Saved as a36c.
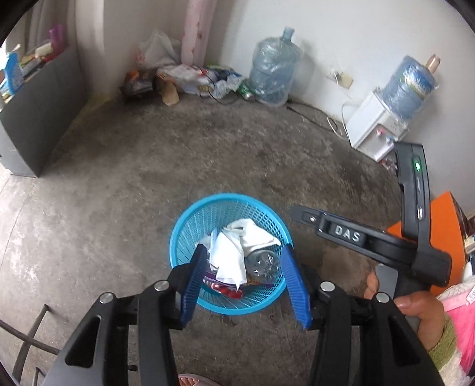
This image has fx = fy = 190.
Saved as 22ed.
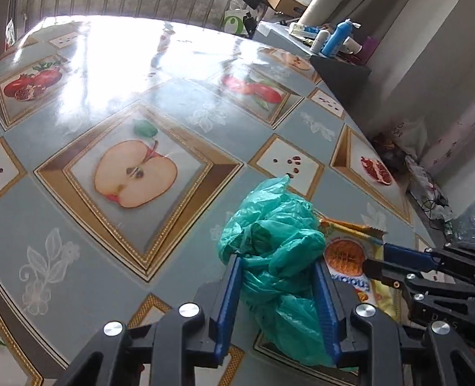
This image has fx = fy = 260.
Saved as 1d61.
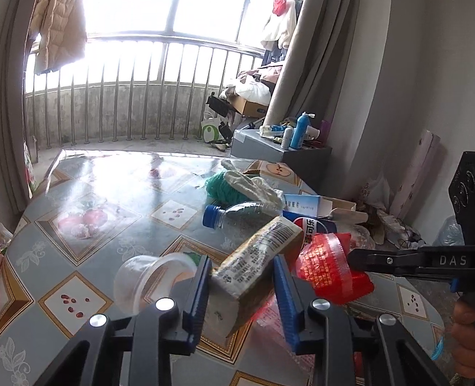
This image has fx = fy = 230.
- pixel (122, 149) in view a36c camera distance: 604 millimetres
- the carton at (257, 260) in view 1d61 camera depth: 120 millimetres
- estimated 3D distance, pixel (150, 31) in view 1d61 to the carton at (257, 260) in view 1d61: 2284 millimetres
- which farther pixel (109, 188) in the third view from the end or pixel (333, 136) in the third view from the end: pixel (333, 136) in the third view from the end
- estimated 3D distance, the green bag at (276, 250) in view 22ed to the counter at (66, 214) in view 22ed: 146 millimetres
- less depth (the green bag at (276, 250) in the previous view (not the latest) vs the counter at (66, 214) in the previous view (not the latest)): the green bag
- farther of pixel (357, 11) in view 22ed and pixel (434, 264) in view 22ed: pixel (357, 11) in view 22ed
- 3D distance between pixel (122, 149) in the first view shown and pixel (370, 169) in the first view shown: 1214 millimetres
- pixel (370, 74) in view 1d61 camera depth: 1105 millimetres
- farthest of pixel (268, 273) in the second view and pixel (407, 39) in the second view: pixel (407, 39) in the second view
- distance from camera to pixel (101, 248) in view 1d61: 249 millimetres
